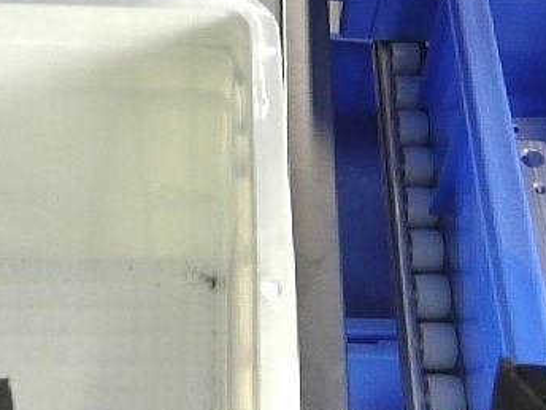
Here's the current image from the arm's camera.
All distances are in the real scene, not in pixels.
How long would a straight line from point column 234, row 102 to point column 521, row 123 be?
~0.317 meters

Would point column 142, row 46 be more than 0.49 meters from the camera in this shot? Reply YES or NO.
NO

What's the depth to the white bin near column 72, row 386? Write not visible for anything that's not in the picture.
~0.461 meters

